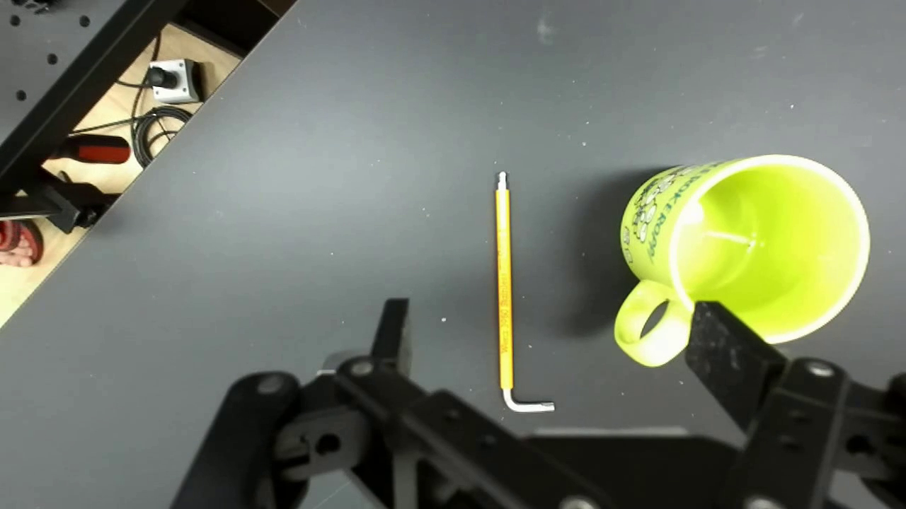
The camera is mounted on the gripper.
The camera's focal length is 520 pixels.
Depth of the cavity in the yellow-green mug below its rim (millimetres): 96
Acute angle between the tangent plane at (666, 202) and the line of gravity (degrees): 0
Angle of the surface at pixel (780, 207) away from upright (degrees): 1
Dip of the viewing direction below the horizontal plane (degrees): 81
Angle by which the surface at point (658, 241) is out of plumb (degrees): 1
